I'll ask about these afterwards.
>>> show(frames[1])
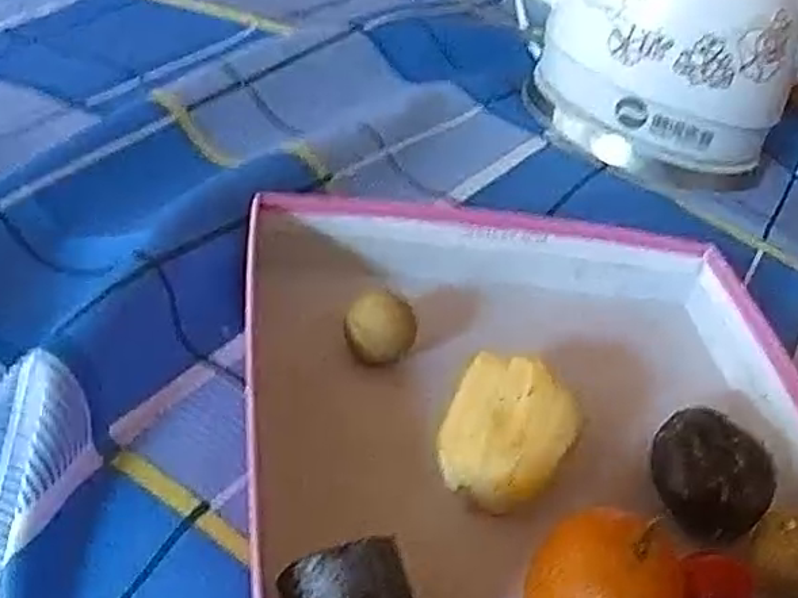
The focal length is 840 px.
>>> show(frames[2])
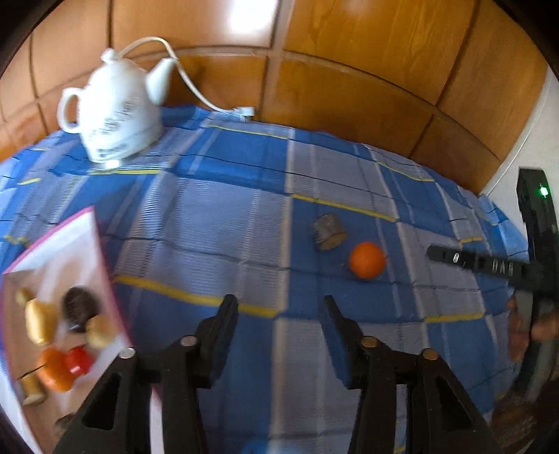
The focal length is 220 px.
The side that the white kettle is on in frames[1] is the right.
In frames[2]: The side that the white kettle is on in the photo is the left.
